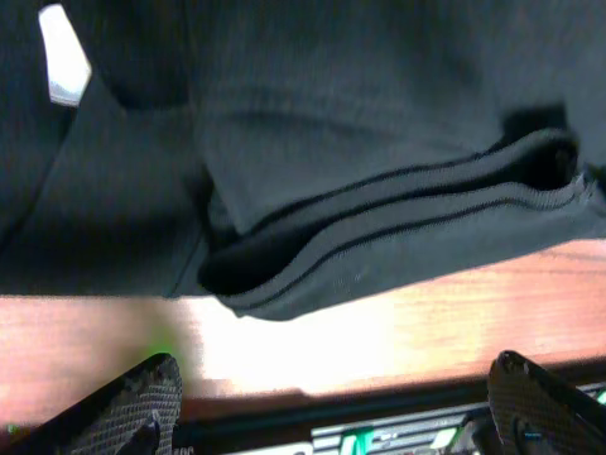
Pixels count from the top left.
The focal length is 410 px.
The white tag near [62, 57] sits 5.5 inches from the camera.
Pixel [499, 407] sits 3.4 inches from the camera.
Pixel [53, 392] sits 9.3 inches from the camera.
